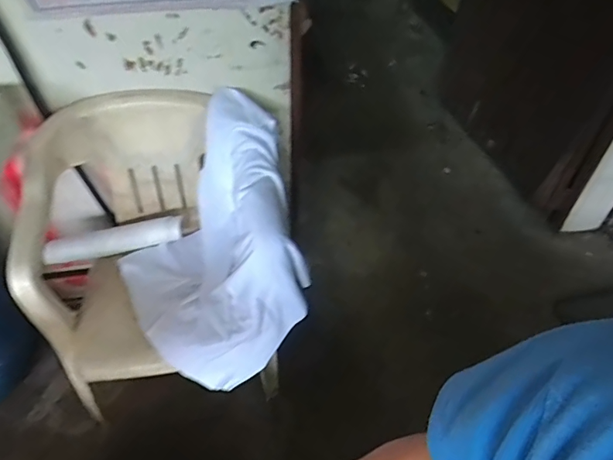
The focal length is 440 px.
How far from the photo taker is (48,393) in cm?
127.0

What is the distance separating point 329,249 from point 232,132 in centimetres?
75.6

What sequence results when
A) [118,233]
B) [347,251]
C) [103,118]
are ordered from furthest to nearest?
1. [347,251]
2. [118,233]
3. [103,118]

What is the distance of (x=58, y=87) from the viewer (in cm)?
104.3

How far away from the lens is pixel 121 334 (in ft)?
3.378

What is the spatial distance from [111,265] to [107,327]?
0.175 m

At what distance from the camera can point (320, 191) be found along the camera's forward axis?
1872 mm

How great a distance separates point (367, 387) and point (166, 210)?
0.848 m

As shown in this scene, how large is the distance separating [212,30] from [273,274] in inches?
22.74

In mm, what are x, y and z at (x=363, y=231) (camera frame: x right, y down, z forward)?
(229, 8, 1785)

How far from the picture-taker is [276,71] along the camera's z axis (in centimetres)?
111.4

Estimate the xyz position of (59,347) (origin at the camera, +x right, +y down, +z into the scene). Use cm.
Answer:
(-55.4, 26.3, 99.4)

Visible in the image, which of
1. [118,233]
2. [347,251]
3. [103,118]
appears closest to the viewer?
[103,118]

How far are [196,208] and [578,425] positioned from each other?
1.112 metres

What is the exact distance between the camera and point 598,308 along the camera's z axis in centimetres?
159.6

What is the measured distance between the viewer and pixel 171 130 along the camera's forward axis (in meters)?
1.103

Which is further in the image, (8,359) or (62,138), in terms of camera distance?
(8,359)

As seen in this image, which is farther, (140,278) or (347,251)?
(347,251)

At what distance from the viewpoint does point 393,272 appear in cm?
167.7

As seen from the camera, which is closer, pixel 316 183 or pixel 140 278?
pixel 140 278

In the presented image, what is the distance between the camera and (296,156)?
1.830 m

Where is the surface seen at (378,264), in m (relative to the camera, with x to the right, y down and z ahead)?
(0.276, 0.133, 1.714)

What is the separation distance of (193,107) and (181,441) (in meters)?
0.907
